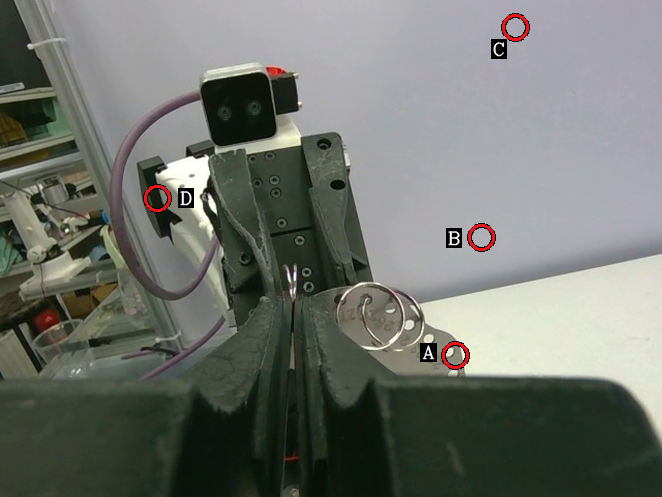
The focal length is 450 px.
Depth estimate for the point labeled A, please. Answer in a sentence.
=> Along the camera's viewing axis, the point labeled A is 0.167 m out.
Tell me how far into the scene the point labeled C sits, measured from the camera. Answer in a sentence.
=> From the lens, the point labeled C is about 0.638 m away.
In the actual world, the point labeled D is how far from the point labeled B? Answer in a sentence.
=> From the point labeled D to the point labeled B it is 0.514 m.
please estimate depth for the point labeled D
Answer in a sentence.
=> From the look of it, the point labeled D is 0.505 m from the camera.
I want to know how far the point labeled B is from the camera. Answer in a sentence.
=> The z-distance from the camera to the point labeled B is 0.758 m.
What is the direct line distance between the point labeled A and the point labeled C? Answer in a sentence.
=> The straight-line distance between the point labeled A and the point labeled C is 0.622 m.
